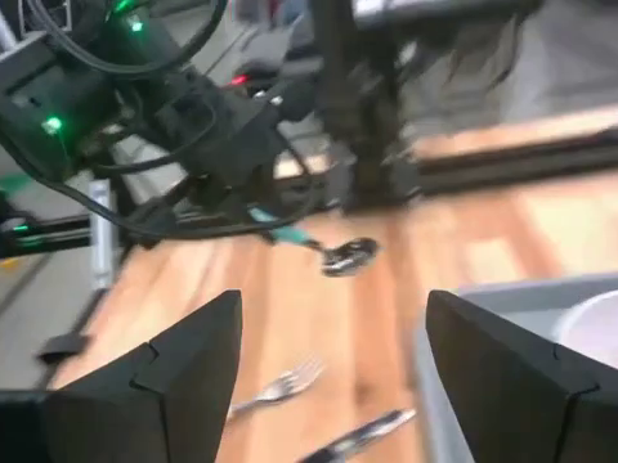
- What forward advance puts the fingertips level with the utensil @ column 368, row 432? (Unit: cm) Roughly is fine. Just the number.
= 15
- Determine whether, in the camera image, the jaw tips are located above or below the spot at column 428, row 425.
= above
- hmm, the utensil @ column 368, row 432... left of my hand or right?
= right
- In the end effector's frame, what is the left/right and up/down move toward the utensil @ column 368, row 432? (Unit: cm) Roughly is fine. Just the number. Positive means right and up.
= [5, -20]
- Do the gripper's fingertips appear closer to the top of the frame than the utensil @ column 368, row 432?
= yes
